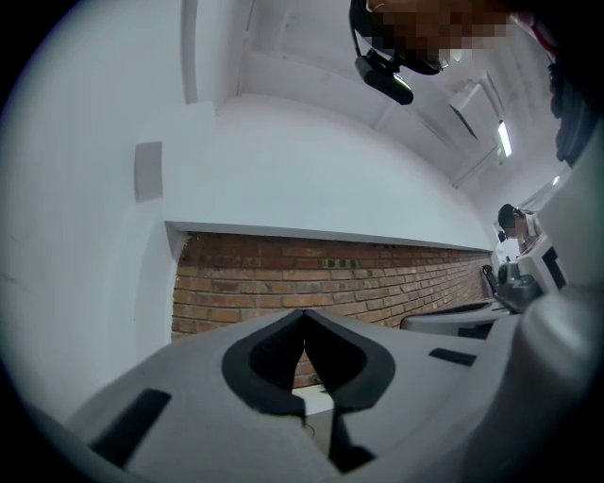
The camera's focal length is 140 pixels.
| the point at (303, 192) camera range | 25.6 inches |
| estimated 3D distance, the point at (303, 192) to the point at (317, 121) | 39.2 inches |
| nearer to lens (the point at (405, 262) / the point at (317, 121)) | the point at (405, 262) |
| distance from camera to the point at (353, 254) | 30.5 inches |
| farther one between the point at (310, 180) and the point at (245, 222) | the point at (310, 180) |
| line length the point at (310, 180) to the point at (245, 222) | 15.3 inches |
